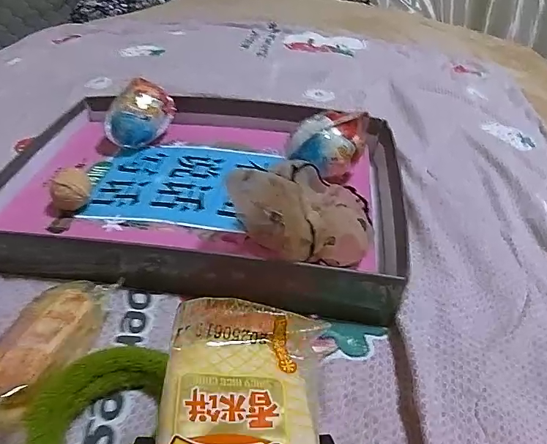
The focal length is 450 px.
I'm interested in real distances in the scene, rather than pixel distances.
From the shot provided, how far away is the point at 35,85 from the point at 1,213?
0.32 metres

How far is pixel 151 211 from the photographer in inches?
12.52

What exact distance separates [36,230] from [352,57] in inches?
21.48

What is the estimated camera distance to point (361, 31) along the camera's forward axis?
972mm

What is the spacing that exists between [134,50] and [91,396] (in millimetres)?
611

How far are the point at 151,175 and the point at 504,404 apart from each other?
0.30 meters

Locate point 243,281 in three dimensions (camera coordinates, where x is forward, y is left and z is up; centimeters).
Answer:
(24.9, 1.7, -3.3)

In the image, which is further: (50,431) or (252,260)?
(252,260)

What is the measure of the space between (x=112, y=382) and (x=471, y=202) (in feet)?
1.03

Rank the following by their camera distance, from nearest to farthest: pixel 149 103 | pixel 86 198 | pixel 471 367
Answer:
1. pixel 471 367
2. pixel 86 198
3. pixel 149 103

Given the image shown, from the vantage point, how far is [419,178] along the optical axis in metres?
0.38

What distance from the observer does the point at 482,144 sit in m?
0.46

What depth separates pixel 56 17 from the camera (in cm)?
104.8

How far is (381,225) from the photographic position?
0.32 m

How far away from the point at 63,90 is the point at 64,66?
11.5 centimetres

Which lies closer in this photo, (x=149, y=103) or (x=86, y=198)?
(x=86, y=198)

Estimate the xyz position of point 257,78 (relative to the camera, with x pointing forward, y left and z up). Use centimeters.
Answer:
(54.3, 1.7, 18.1)

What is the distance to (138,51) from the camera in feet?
2.14

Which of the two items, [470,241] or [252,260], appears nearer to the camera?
[252,260]

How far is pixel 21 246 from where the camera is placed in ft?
0.84

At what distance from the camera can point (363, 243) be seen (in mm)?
268

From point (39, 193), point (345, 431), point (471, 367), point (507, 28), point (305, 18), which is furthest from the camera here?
point (507, 28)

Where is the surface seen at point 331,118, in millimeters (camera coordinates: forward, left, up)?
(345, -45, 82)
